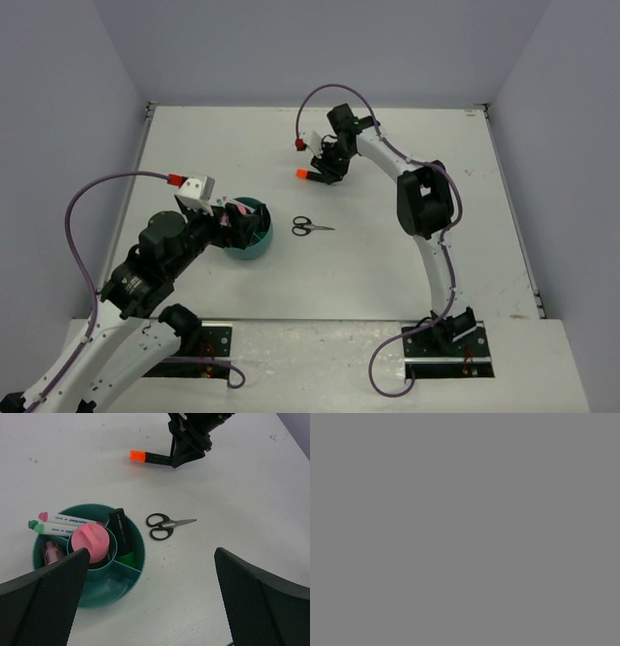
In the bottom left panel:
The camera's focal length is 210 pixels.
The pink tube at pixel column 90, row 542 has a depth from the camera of 22.6 centimetres.
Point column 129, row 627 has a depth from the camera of 35.2 centimetres.
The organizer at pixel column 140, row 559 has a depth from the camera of 32.1 centimetres.
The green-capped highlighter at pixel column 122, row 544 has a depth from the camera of 32.2 centimetres.
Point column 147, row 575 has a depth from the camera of 39.3 centimetres.
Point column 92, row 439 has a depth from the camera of 47.8 centimetres.
